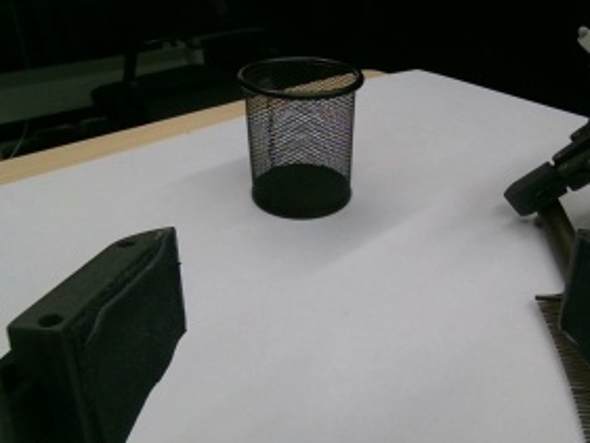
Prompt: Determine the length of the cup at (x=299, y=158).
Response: 12.7cm.

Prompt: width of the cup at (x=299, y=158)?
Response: 7.5cm, roughly.

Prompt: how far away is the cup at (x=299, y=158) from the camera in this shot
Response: Its depth is about 32.6cm.

